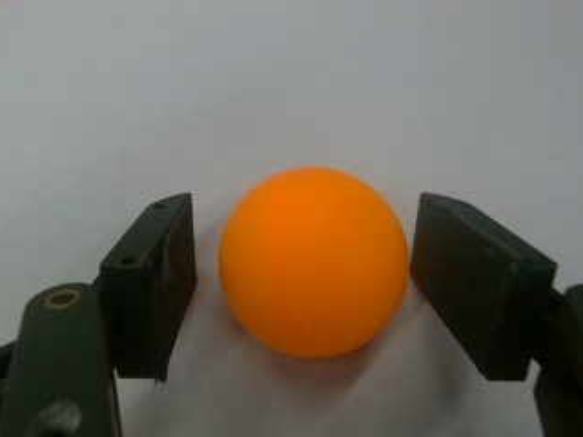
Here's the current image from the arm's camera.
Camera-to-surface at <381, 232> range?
2.9 inches.

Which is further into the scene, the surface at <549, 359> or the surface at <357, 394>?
The surface at <357, 394>.

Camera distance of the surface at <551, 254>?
4.4 inches.

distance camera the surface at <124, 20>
6.1 inches.

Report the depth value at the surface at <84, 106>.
5.2 inches.

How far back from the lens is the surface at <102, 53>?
5.7 inches.

